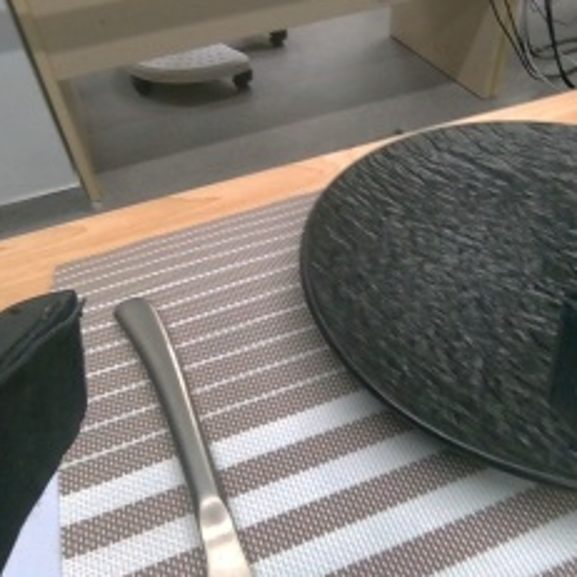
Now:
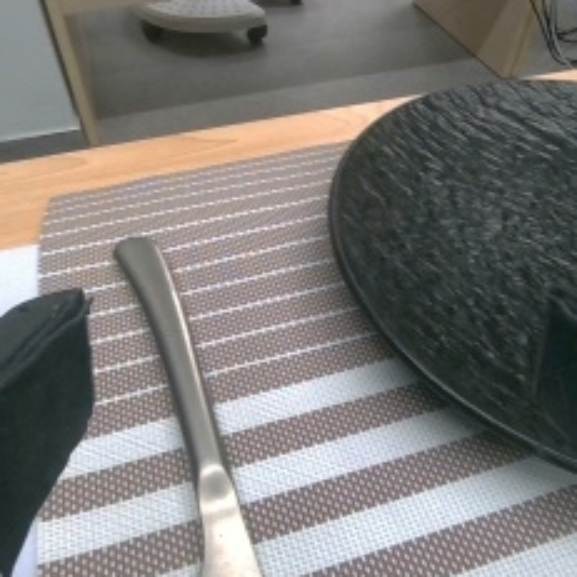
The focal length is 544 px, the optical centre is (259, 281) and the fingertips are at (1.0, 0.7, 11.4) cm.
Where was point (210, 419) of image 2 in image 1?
[207, 456]
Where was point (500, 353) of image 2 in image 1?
[457, 376]
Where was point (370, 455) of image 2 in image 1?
[349, 477]
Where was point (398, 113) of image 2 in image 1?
[360, 165]
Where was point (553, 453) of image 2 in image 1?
[504, 463]
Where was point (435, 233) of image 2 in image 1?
[398, 272]
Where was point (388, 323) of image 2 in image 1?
[355, 359]
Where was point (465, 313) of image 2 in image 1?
[426, 343]
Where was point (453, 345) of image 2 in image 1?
[414, 373]
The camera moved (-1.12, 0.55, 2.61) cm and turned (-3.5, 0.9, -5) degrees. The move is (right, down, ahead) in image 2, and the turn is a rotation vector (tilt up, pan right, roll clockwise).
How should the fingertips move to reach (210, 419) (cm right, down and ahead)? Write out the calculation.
Same point in image 1: (207, 456)
Lens distortion: small
With the camera's turn undone = (207, 456) rotated by (3.5, -0.9, 5) degrees = (186, 415)
Disparity in x = 186 − 210 = -24 px
Pixels from centre = 186 − 259 = -73 px
Depth = (focal length × move right − pixels from centre × move ahead) / disparity = (544 × (-1.12) − (-73) × 2.61) / (-24) = (-609.28 − (-190.53)) / (-24) = -418.75 / (-24) = 17.4 cm
Right of the camera = (x − centre x) × depth / focal length = (210 − 259) × 17.4 / 544 = -1.6 cm
Down from the camera = (y − centre y) × depth / focal length = (419 − 281) × 17.4 / 544 = 4.4 cm
Offset = (right, down, depth) − fingertips = (-1.6, 4.4, 17.4) − (1.0, 0.7, 11.4) = (-2.6, 3.7, 6.0) cm
Is that point where the fingertips would close? no
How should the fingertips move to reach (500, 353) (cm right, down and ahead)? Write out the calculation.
Same point in image 1: (457, 376)
Lens distortion: small
With the camera's turn undone = (457, 376) rotated by (3.5, -0.9, 5) degrees = (438, 358)
Disparity in x = 438 − 500 = -62 px
Pixels from centre = 438 − 259 = 179 px
Depth = (focal length × move right − pixels from centre × move ahead) / disparity = (544 × (-1.12) − 179 × 2.61) / (-62) = (-609.28 − 467.19) / (-62) = -1076.47 / (-62) = 17.4 cm
Right of the camera = (x − centre x) × depth / focal length = (500 − 259) × 17.4 / 544 = 7.7 cm
Down from the camera = (y − centre y) × depth / focal length = (353 − 281) × 17.4 / 544 = 2.3 cm
Offset = (right, down, depth) − fingertips = (7.7, 2.3, 17.4) − (1.0, 0.7, 11.4) = (6.7, 1.6, 6.0) cm
Is that point where the fingertips would close? no
